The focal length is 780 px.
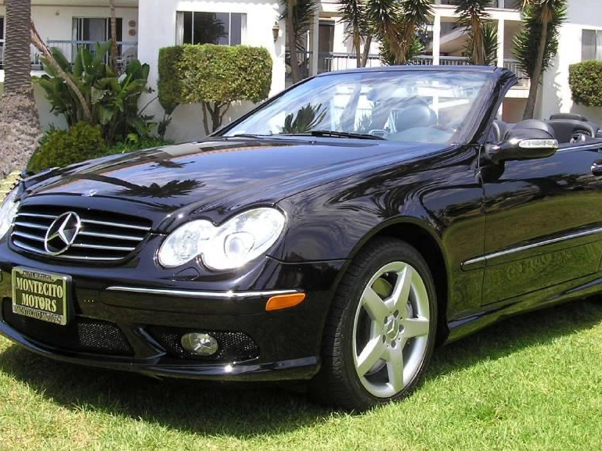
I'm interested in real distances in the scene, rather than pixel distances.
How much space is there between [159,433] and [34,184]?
4.66ft

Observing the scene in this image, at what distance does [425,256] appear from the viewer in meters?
3.44

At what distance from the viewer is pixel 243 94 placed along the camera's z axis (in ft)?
72.5

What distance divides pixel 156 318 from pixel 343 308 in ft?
2.23

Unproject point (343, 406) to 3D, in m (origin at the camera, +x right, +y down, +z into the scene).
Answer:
(0.16, 0.70, 3.04)

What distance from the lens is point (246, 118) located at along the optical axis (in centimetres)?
467

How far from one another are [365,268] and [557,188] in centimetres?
156

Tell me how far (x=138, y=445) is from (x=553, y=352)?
7.24 ft

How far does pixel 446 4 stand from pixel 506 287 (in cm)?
2564

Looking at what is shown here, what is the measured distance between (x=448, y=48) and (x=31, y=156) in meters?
20.2

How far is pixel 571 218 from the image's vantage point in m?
4.14

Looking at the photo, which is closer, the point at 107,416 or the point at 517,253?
the point at 107,416

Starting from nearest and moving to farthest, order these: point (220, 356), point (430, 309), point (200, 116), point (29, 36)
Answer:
point (220, 356)
point (430, 309)
point (29, 36)
point (200, 116)

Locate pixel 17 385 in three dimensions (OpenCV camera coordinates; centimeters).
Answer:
(-119, 68, 336)

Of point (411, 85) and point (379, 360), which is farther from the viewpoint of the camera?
point (411, 85)

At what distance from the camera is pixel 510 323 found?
183 inches

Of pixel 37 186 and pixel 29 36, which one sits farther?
pixel 29 36

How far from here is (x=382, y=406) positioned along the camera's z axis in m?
3.12

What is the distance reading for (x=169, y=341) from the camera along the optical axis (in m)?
2.82

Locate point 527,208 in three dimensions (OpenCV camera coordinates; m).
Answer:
(1.11, -0.08, 3.81)

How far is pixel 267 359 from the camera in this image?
279 cm

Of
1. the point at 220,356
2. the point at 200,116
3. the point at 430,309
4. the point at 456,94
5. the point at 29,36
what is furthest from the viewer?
the point at 200,116

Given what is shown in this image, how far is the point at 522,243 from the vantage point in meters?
3.80
